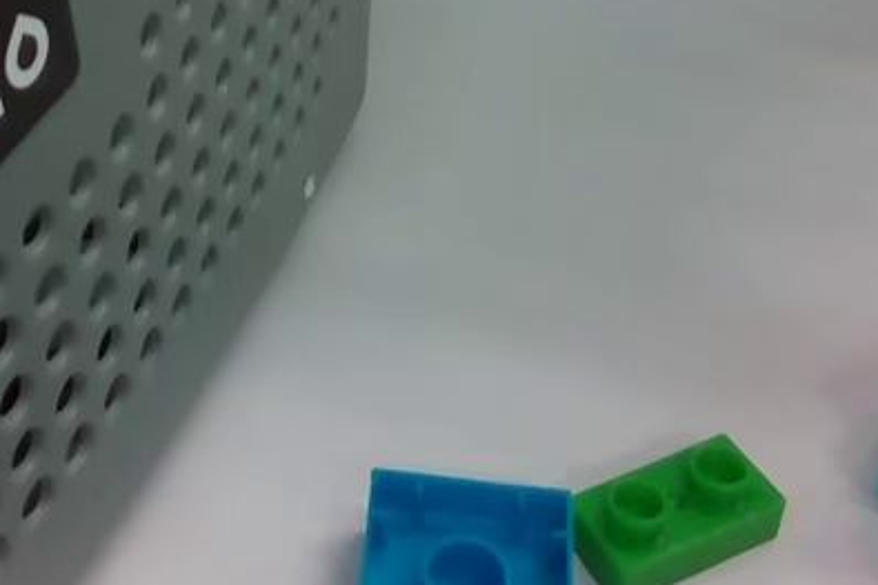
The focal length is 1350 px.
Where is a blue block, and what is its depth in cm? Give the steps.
Position in the image: (463, 550)
Edge pixels: (365, 548), (572, 548)
Size in pixels = 572 - 365 = 207 px
True size ≈ 3.1 cm
Depth = focal length * true size / size in pixels = 1350 * 3.1 / 207 = 20.2 cm
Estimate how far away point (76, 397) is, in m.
0.190
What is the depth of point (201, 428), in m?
0.242
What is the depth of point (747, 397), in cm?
24.4
